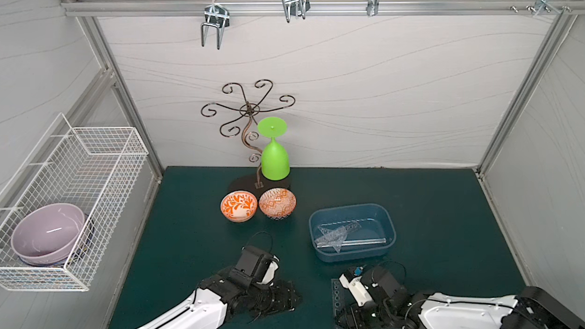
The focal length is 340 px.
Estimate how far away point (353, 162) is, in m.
1.242
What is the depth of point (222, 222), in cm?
106.0
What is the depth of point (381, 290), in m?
0.702
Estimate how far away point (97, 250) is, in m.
0.629
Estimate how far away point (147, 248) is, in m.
1.066
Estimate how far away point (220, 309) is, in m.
0.578
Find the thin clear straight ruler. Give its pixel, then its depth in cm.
(336, 242), 102.4 cm
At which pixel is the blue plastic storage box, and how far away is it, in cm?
(342, 232), 105.2 cm
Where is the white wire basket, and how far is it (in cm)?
(82, 181), 77.0 cm
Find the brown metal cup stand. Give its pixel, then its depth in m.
(255, 182), 1.155 m
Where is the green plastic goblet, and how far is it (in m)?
(274, 162), 0.940 m
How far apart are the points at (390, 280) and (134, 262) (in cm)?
74.4
